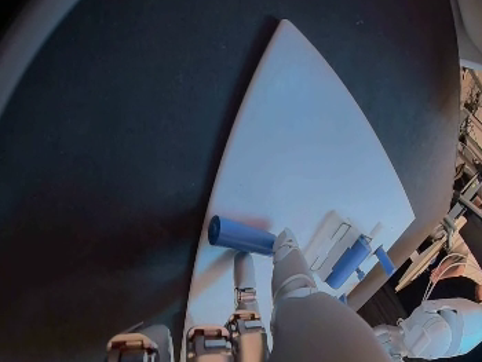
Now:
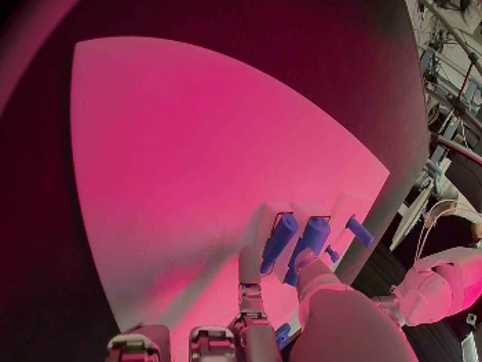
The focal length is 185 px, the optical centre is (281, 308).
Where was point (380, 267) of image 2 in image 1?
[383, 306]
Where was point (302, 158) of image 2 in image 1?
[365, 186]
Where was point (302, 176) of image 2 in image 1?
[360, 199]
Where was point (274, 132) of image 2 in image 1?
[356, 160]
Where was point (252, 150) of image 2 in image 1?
[341, 167]
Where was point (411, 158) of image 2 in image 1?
[433, 209]
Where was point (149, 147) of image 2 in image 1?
[288, 128]
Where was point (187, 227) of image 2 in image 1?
[283, 203]
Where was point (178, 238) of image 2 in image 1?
[273, 208]
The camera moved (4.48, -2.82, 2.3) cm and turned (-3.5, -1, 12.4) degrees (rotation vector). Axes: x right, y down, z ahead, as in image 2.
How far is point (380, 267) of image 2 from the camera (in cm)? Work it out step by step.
Match in image 1: (383, 306)
Lens distortion: too large to triangulate
Estimated depth ≈ 189.2 cm
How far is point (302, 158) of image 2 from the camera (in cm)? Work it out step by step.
Match in image 1: (365, 186)
Lens distortion: too large to triangulate
Estimated depth ≈ 12.4 cm
